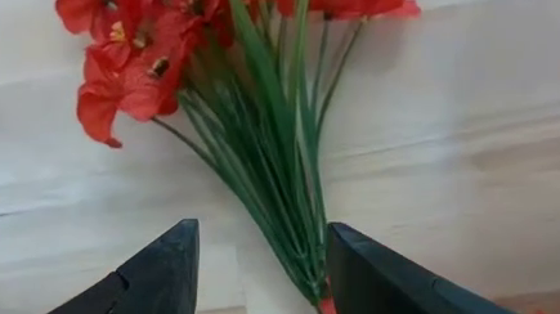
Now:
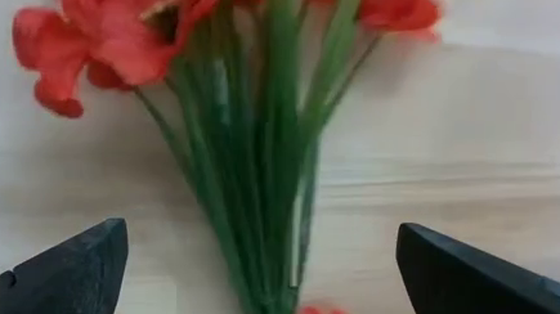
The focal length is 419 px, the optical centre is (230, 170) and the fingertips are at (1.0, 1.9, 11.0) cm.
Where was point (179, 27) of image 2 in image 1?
[168, 77]
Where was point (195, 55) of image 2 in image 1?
[200, 81]
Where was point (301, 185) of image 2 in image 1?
[305, 166]
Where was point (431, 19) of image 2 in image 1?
out of view
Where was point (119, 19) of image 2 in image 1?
[134, 78]
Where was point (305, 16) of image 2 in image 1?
[285, 29]
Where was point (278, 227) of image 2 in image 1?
[294, 202]
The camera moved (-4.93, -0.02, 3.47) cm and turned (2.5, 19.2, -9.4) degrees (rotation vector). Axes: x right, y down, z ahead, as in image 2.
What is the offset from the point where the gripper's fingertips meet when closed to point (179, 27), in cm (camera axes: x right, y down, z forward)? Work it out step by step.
Same point in image 1: (168, 77)
Lens distortion: small
With the camera's turn undone = (168, 77) rotated by (-2.5, -19.2, 9.4) degrees = (30, 65)
Shift in x = 30 − 179 = -149 px
Pixels from centre = 30 − 230 = -200 px
Depth = (focal length × move right − pixels from centre × move ahead) ÷ shift = (419 × (-4.93) − (-200) × 3.47) ÷ (-149) = (-2065.67 − (-694)) ÷ (-149) = -1371.67 ÷ (-149) = 9.2 cm
Right of the camera = (x − centre x) × depth ÷ focal length = (179 − 230) × 9.2 ÷ 419 = -1.1 cm
Down from the camera = (y − centre y) × depth ÷ focal length = (27 − 170) × 9.2 ÷ 419 = -3.1 cm
From the fingertips = (right, down, depth) − fingertips = (-1.1, -3.1, 9.2) − (1.0, 1.9, 11.0) = (-2.1, -5.0, -1.8) cm
Is that point where the fingertips would close? no
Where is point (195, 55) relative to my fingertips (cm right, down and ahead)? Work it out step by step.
Same point in image 1: (200, 81)
Lens distortion: small
With the camera's turn undone = (200, 81) rotated by (-2.5, -19.2, 9.4) degrees = (66, 78)
Shift in x = 66 − 195 = -129 px
Pixels from centre = 66 − 230 = -164 px
Depth = (focal length × move right − pixels from centre × move ahead) ÷ shift = (419 × (-4.93) − (-164) × 3.47) ÷ (-129) = (-2065.67 − (-569.08)) ÷ (-129) = -1496.59 ÷ (-129) = 11.6 cm
Right of the camera = (x − centre x) × depth ÷ focal length = (195 − 230) × 11.6 ÷ 419 = -1.0 cm
Down from the camera = (y − centre y) × depth ÷ focal length = (55 − 170) × 11.6 ÷ 419 = -3.2 cm
From the fingertips = (right, down, depth) − fingertips = (-1.0, -3.2, 11.6) − (1.0, 1.9, 11.0) = (-2.0, -5.1, 0.6) cm
Is that point where the fingertips would close? no
